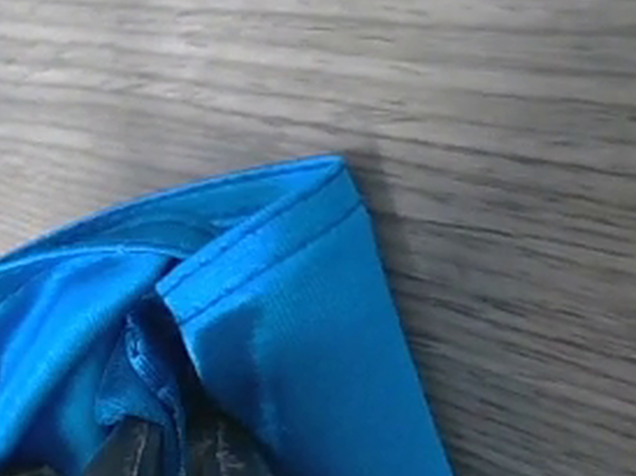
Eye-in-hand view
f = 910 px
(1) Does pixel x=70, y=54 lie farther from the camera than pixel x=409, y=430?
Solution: yes
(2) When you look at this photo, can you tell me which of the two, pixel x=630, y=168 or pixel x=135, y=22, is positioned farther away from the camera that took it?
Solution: pixel x=135, y=22
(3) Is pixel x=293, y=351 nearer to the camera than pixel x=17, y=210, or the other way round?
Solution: pixel x=293, y=351
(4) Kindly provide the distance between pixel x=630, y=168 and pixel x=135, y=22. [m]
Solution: approximately 0.079 meters
